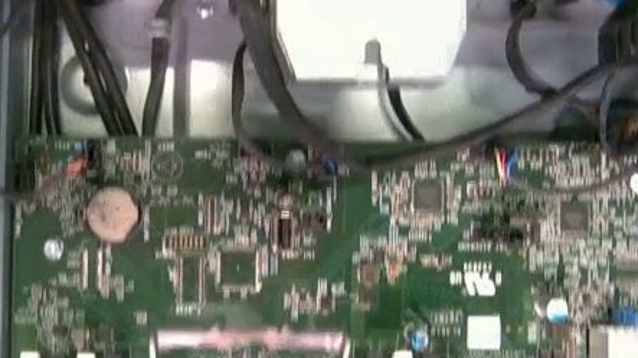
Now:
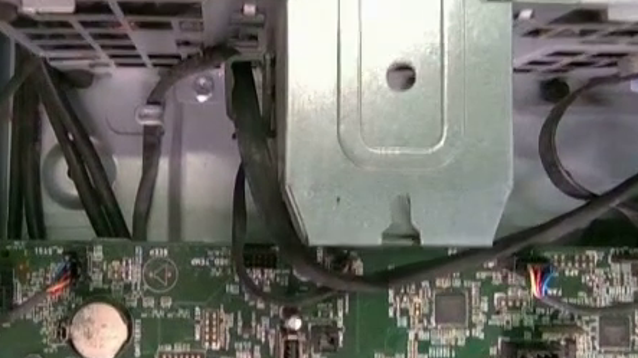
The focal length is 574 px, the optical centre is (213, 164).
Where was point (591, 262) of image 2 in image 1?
[553, 155]
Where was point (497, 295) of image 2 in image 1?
[469, 185]
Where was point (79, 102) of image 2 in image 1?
[94, 19]
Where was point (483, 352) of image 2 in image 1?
[457, 236]
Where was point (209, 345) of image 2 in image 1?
[211, 229]
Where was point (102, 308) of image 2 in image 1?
[116, 192]
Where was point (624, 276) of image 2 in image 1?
[583, 168]
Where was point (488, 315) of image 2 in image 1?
[462, 202]
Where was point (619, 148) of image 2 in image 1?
[581, 60]
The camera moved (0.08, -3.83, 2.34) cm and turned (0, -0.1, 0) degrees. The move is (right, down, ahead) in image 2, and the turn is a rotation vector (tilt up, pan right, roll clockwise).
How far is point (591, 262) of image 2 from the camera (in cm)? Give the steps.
Match in image 1: (553, 155)
Lens distortion: small
Without the rotation = (553, 155) rotated by (0, 0.1, 0) degrees = (554, 155)
Parallax in y = 155 - 262 = -107 px
Pixels from centre = 155 - 164 = -9 px
Depth = (focal length × move down - pixels from centre × move ahead) / parallax = (574 × (-3.83) - (-9) × 2.34) / (-107) = (-2198.42 - (-21.06)) / (-107) = -2177.36 / (-107) = 20.3 cm
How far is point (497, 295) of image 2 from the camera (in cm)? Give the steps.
Match in image 1: (469, 185)
Lens distortion: small
Without the rotation = (469, 185) rotated by (0, 0.1, 0) degrees = (470, 185)
Parallax in y = 185 - 295 = -110 px
Pixels from centre = 185 - 164 = 21 px
Depth = (focal length × move down - pixels from centre × move ahead) / parallax = (574 × (-3.83) - 21 × 2.34) / (-110) = (-2198.42 - 49.14) / (-110) = -2247.56 / (-110) = 20.4 cm
